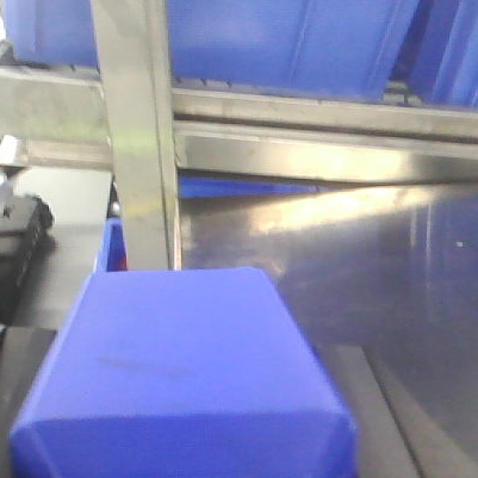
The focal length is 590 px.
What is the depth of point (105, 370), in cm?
8.3
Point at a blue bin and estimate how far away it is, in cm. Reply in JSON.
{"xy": [182, 417], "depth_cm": 7.1}
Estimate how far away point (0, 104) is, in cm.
61.4
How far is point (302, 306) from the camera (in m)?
0.473
